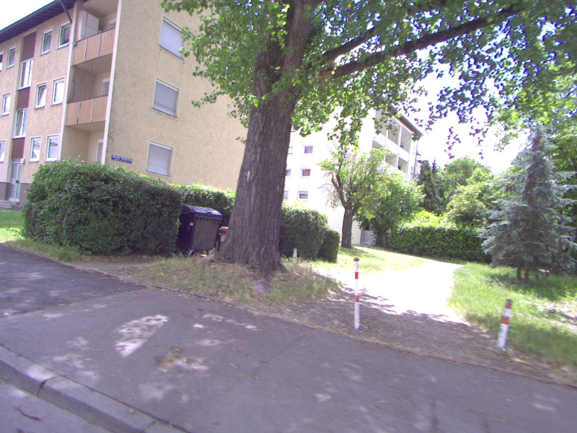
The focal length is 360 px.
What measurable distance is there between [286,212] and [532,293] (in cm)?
811

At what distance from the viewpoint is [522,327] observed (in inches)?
236

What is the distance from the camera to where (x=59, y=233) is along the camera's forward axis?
7.66 meters

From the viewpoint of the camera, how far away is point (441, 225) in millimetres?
29205

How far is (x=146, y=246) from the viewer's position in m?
8.80

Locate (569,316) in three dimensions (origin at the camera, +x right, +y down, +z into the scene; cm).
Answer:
(641, 220, 849)

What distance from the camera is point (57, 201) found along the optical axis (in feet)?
25.7

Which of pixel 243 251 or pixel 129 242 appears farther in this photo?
pixel 129 242

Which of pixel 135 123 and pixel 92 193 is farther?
pixel 135 123

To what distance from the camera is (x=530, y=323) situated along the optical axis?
672 cm

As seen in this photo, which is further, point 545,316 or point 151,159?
point 151,159

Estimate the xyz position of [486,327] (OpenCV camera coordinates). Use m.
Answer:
(3.33, 1.80, 6.15)

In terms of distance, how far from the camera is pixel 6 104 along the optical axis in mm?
21228

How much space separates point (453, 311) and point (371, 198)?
52.1 feet

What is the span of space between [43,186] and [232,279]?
5.54 metres

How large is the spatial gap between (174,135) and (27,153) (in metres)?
8.72

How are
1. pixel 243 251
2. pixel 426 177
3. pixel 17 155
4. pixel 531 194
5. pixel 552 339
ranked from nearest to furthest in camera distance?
pixel 552 339 → pixel 243 251 → pixel 531 194 → pixel 17 155 → pixel 426 177

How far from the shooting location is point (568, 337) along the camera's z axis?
5.80 meters

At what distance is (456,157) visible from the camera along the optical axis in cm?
824

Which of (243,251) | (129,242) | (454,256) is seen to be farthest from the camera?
(454,256)

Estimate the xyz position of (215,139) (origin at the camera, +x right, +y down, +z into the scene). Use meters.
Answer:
(-4.01, -4.05, 19.57)

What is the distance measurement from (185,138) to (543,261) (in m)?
16.2

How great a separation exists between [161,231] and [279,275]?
12.5 feet
